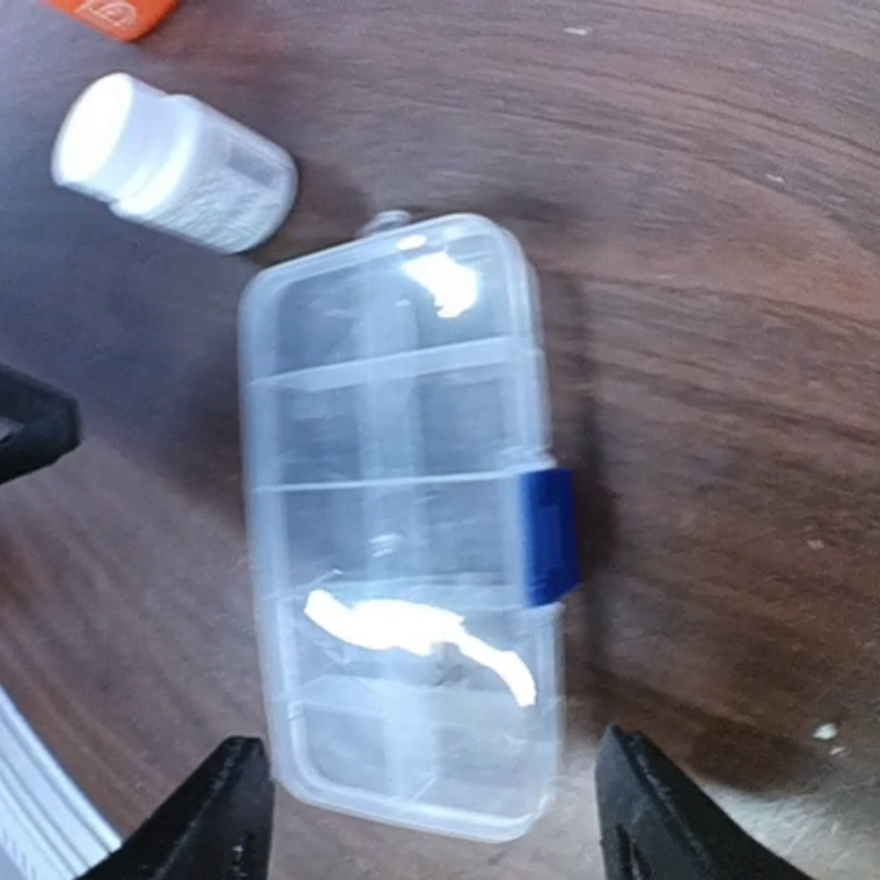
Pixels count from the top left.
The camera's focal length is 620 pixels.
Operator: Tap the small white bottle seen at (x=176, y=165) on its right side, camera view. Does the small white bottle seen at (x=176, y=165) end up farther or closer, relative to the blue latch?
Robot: Farther.
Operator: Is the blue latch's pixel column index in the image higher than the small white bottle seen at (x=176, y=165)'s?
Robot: Yes.
